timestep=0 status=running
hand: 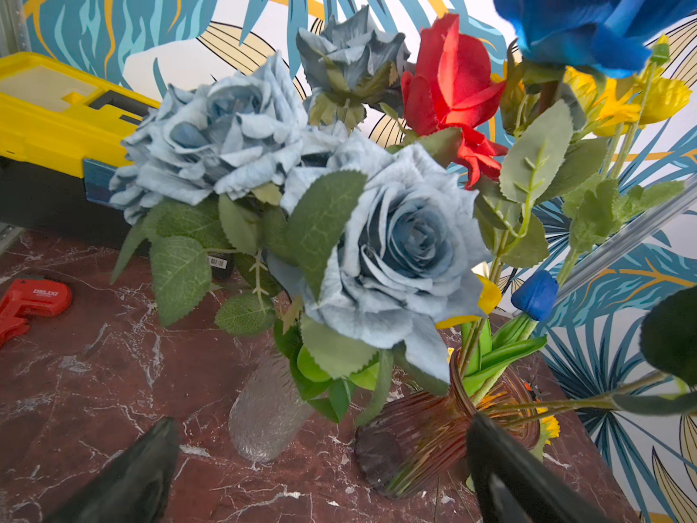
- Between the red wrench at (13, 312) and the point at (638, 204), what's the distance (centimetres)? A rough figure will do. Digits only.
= 63
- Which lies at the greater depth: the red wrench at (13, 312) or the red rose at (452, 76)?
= red wrench
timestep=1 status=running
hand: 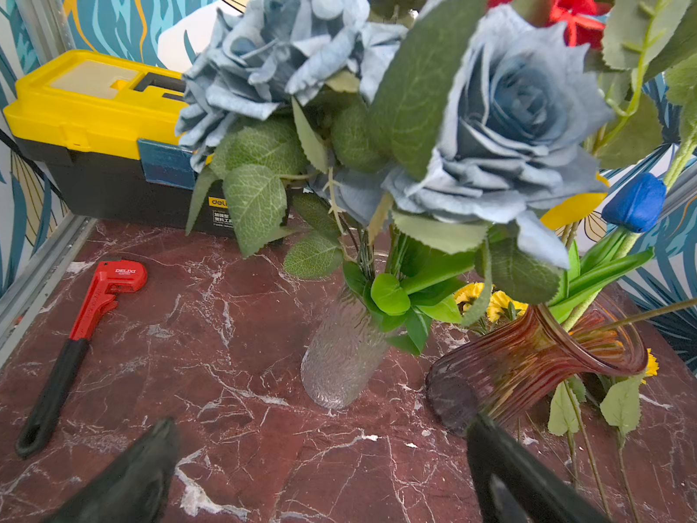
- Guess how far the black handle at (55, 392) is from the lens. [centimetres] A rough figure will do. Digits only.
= 27
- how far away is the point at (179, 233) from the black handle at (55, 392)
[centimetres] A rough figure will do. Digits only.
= 25
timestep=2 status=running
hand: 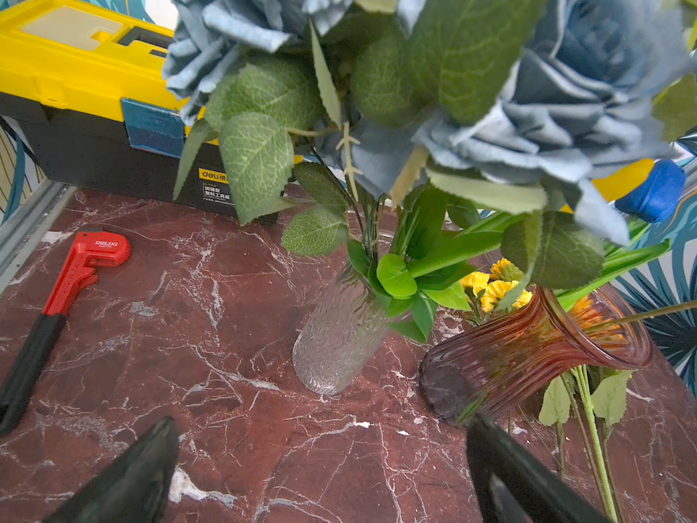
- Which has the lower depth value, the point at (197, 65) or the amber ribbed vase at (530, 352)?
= point at (197, 65)
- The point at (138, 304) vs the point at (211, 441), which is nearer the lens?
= point at (211, 441)
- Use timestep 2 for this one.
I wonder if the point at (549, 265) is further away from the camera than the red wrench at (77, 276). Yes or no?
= No.
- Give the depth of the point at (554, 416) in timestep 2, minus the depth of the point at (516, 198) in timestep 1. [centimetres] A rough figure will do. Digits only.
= 34
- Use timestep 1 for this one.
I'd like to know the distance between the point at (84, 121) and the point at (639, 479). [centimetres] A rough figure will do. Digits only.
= 86
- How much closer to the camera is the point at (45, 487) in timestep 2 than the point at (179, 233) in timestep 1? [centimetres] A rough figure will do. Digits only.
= 23
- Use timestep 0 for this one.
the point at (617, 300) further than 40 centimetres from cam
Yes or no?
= Yes.
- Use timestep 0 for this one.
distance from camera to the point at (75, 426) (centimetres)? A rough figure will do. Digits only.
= 28
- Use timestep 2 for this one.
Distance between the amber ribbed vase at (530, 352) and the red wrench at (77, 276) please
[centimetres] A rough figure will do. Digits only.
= 49
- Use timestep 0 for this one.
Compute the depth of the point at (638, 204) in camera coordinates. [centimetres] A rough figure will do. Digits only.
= 27
